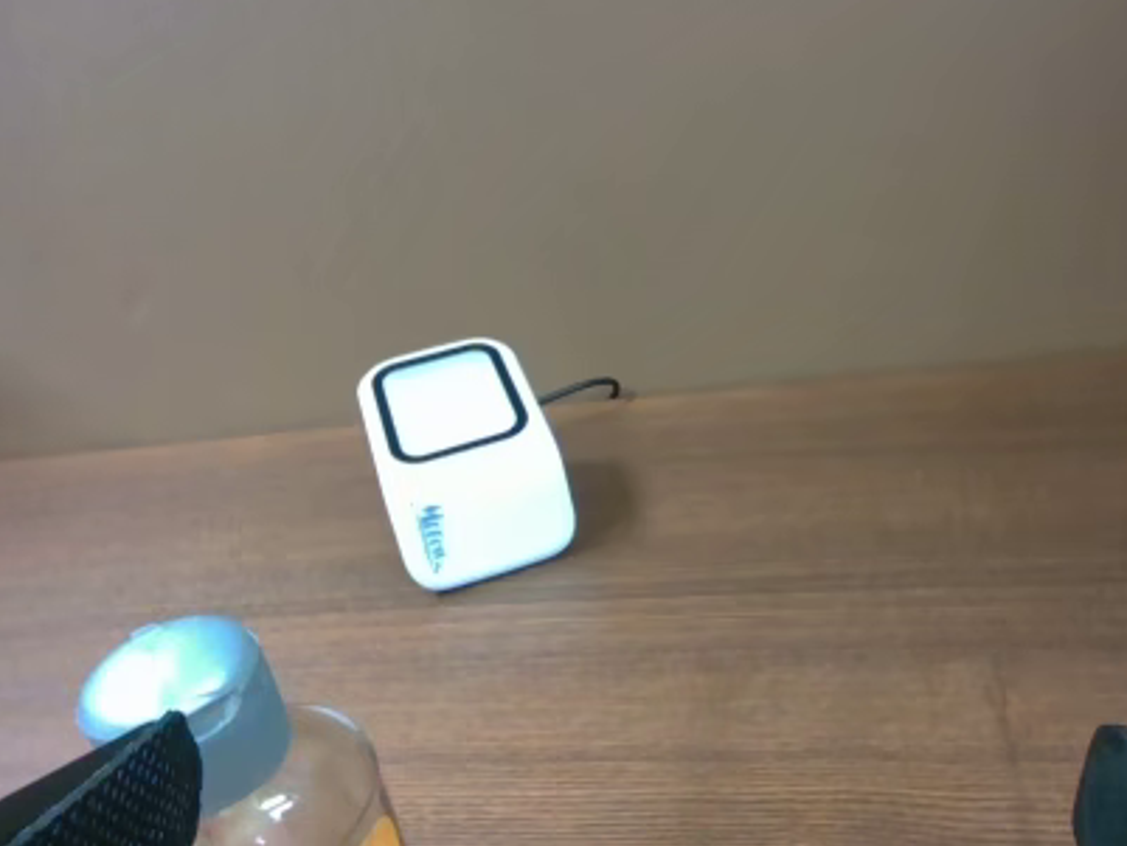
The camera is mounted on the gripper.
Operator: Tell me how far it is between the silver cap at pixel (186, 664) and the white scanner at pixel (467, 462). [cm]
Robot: 29.3
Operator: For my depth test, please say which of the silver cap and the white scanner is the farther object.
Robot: white scanner
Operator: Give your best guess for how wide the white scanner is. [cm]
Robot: 8.8
